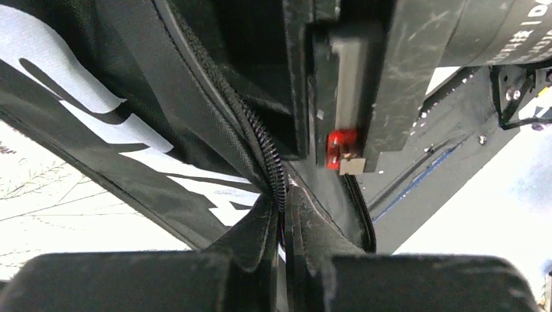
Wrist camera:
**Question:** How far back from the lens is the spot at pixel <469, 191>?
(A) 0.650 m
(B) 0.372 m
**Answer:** (B)

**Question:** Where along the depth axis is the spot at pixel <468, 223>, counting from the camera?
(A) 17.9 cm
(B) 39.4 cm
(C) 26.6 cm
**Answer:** (B)

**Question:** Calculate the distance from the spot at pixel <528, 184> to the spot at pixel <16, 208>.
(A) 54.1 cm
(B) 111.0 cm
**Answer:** (A)

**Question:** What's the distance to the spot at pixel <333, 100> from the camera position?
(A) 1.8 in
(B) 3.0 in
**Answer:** (B)

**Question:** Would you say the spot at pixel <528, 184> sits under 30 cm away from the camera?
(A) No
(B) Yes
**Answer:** (A)

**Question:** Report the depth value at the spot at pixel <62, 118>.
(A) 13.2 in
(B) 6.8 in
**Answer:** (B)

